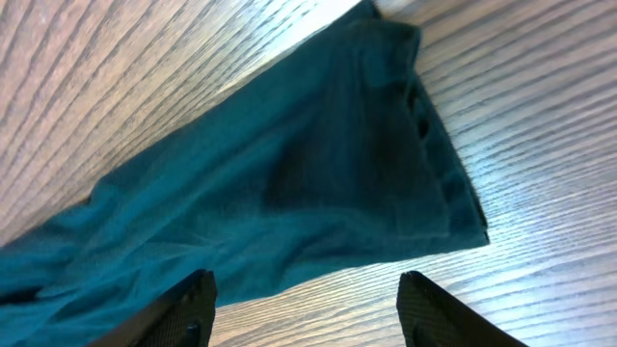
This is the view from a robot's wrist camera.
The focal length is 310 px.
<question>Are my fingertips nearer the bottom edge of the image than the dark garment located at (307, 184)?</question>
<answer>yes</answer>
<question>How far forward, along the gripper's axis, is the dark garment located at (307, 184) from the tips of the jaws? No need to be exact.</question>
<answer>around 3 in</answer>
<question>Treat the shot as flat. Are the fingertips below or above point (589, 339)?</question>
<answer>above</answer>
